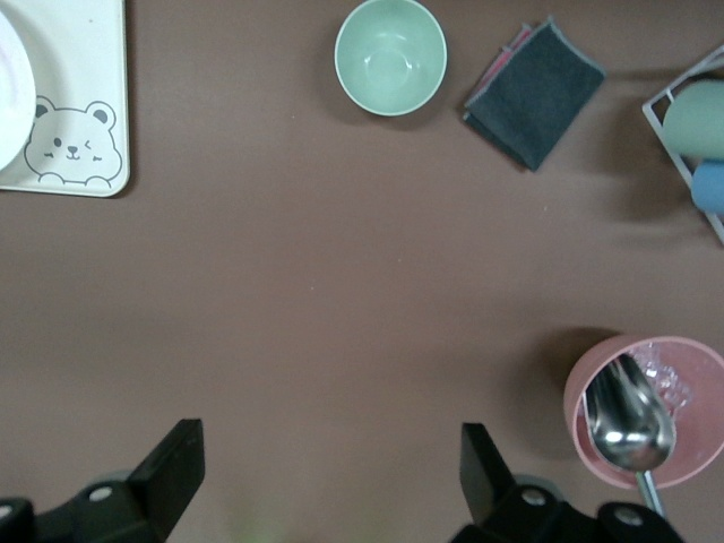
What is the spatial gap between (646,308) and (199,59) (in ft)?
2.12

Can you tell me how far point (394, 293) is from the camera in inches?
22.37

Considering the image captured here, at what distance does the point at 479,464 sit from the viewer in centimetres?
12.3

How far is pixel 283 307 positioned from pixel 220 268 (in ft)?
0.31

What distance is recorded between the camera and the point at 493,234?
1.823 ft

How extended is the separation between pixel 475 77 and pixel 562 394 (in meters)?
0.43

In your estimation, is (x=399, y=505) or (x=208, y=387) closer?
(x=208, y=387)

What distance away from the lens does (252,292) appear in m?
0.56

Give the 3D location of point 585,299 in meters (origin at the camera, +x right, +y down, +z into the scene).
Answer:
(0.291, 0.034, 0.574)

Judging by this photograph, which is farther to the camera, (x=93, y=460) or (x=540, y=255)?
(x=93, y=460)

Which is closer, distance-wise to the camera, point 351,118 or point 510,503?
point 510,503

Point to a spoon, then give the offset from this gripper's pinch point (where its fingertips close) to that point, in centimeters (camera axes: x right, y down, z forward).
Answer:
[628, 424], offset (33.5, 12.6, 36.9)

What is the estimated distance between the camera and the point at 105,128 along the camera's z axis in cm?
51.9

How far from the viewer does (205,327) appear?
572 millimetres

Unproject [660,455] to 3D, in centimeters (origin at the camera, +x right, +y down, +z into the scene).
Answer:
(35.0, 21.6, 51.4)

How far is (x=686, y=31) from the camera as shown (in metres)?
0.51

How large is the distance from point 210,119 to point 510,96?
1.163 feet

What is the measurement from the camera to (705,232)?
22.05 inches
